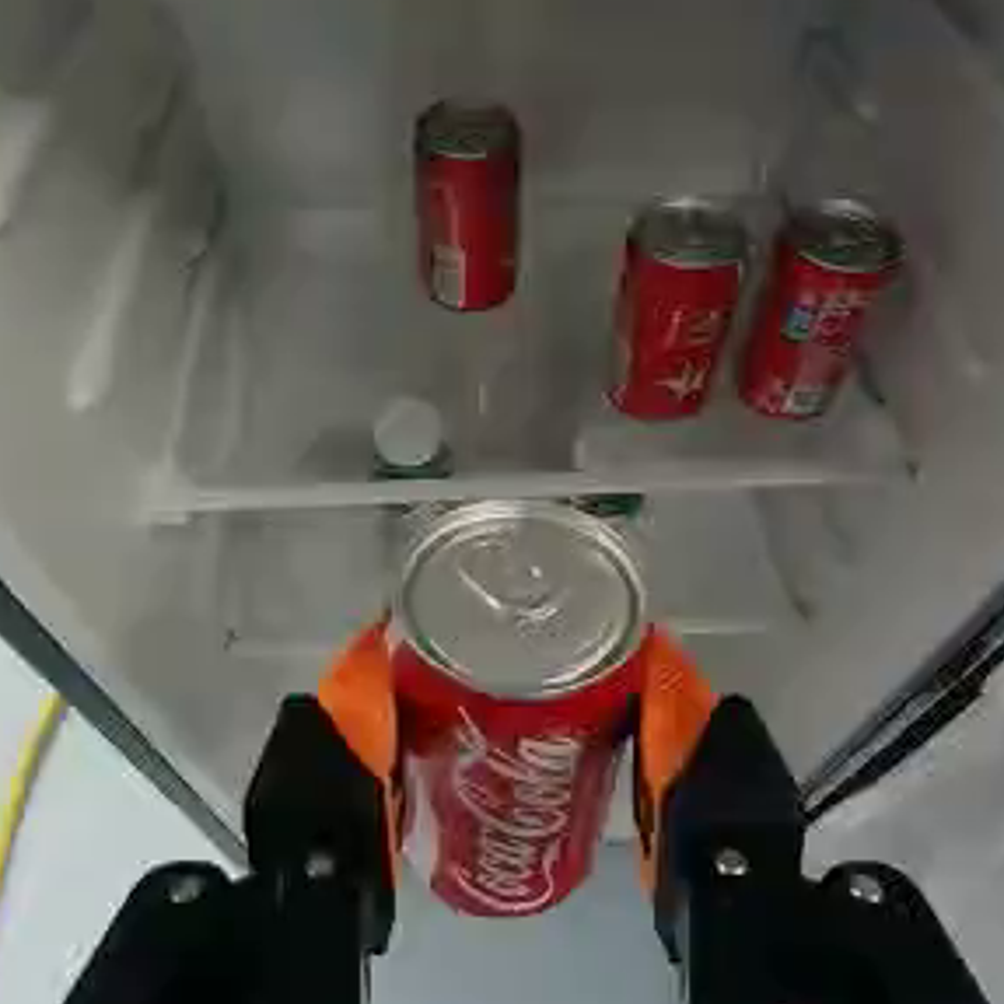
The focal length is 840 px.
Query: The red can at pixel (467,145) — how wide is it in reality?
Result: 52 millimeters.
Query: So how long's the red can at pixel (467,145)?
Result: 106 millimeters.
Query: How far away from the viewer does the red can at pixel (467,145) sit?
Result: 420 millimeters.
